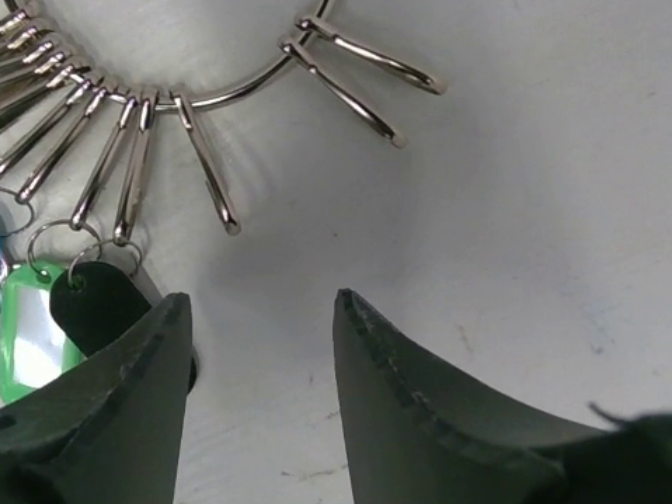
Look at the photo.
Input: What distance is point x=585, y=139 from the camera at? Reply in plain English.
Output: The camera is separated from point x=585, y=139 by 158 mm.
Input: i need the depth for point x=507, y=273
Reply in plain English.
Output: Relative to the camera, point x=507, y=273 sits at a depth of 167 mm.
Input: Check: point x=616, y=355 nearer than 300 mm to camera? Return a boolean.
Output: True
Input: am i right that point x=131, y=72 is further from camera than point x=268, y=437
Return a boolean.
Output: False
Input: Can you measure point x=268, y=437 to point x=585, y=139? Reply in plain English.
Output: As the crow flies, point x=268, y=437 to point x=585, y=139 is 116 mm.
